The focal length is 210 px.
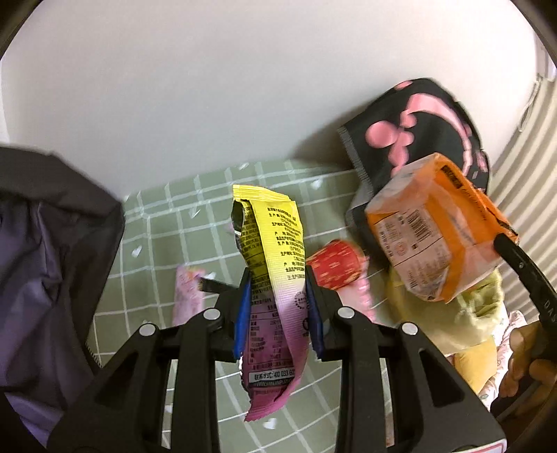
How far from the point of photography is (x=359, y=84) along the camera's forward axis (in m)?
0.261

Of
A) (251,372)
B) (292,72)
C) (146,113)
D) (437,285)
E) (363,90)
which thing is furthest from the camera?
(363,90)

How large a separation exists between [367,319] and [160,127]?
27.8 cm

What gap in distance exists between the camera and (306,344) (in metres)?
0.092

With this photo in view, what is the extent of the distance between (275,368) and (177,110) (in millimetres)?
267

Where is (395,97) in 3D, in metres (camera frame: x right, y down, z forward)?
(0.190, -0.199, 0.255)

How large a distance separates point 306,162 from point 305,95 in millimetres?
118

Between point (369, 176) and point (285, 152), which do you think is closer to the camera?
point (369, 176)

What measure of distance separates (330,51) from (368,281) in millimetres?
355

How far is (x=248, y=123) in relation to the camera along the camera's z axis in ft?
0.870

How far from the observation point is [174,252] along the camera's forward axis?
26.1cm

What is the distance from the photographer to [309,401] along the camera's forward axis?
18.5cm

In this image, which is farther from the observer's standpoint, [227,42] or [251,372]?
[227,42]

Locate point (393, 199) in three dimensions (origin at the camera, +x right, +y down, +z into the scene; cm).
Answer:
(12.3, -2.5, 19.7)

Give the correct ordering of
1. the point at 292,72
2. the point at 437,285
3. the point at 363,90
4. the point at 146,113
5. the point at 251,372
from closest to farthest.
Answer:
the point at 251,372, the point at 437,285, the point at 146,113, the point at 292,72, the point at 363,90

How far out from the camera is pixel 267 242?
104mm

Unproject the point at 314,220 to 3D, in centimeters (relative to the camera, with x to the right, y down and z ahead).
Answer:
(5.9, -0.4, 32.0)

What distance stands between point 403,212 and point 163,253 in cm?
29.3

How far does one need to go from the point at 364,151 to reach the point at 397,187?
0.106 meters

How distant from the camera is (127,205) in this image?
269 millimetres

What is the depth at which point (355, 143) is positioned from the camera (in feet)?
0.896

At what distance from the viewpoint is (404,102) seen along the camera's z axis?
0.256 metres

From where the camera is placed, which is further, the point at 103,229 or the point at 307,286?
the point at 103,229
